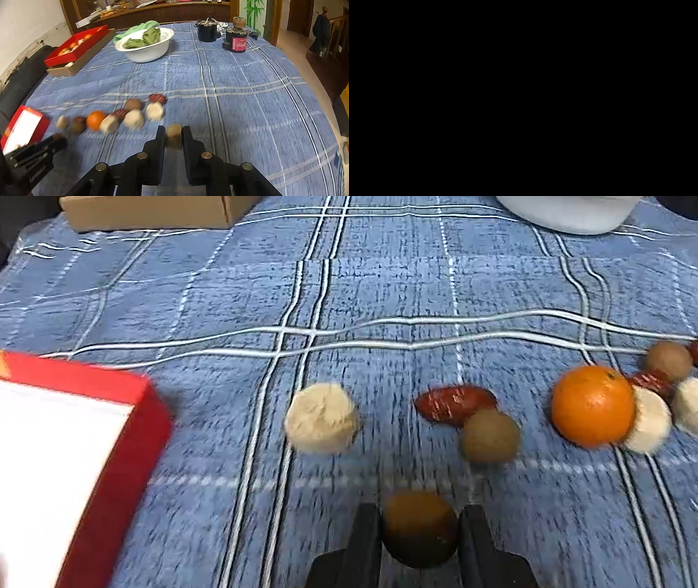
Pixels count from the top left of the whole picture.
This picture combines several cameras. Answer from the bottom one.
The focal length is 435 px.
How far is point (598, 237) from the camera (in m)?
0.293
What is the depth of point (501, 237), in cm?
28.1
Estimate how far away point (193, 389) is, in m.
0.186
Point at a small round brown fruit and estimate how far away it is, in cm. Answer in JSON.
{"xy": [420, 528], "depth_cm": 11.1}
